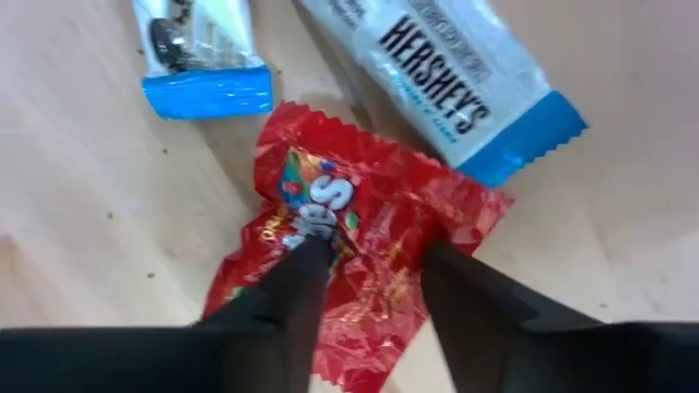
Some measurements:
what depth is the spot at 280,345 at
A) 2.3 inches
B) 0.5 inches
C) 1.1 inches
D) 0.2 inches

A

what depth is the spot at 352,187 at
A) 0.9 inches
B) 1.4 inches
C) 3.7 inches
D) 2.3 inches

C

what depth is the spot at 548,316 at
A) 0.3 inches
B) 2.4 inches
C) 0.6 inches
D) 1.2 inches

B

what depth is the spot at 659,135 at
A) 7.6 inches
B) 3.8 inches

B

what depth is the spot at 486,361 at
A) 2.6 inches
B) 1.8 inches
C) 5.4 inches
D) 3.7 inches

A

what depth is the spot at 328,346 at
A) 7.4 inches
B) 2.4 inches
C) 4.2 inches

C

